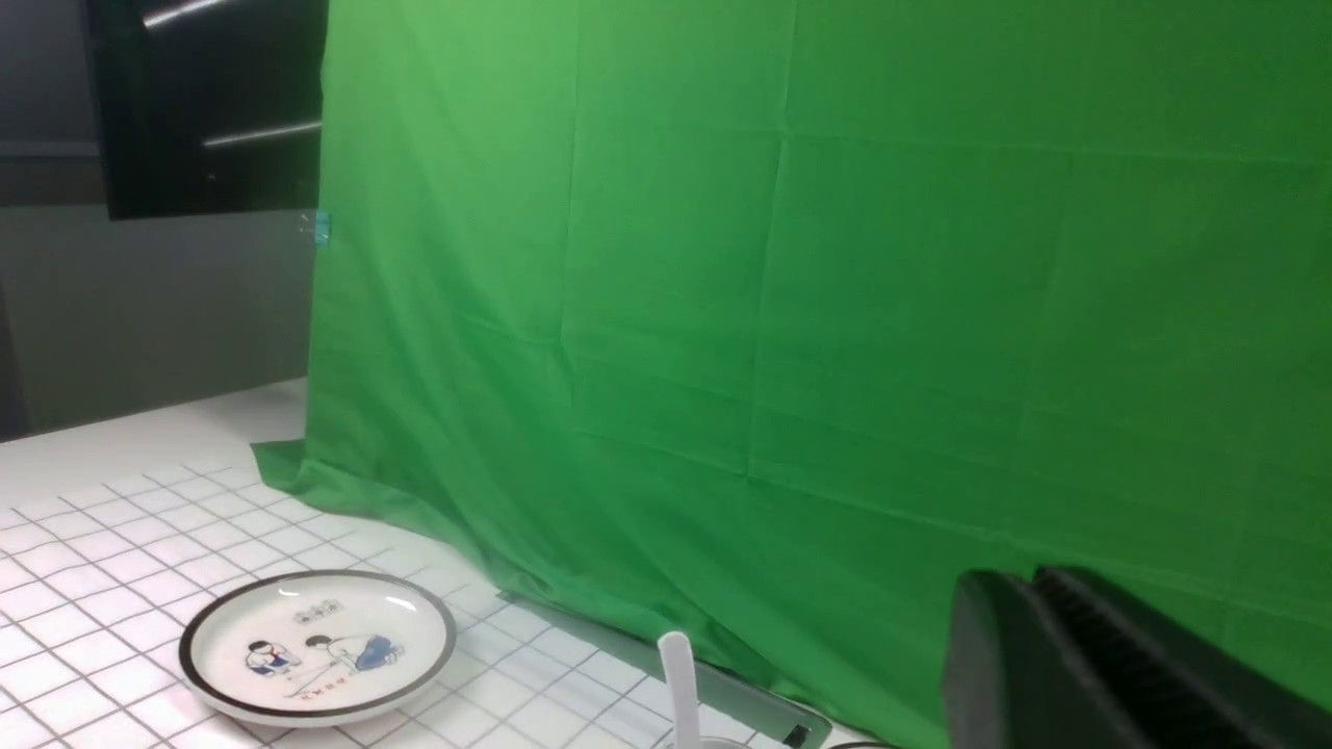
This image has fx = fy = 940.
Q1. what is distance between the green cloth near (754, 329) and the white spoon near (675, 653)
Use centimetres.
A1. 26.2 cm

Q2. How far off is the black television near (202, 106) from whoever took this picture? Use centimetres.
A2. 102.2 cm

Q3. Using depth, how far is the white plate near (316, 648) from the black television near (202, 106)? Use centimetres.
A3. 63.7 cm

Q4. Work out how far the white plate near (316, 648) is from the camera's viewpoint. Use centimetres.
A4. 71.1 cm

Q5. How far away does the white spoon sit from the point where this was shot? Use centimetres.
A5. 54.3 cm

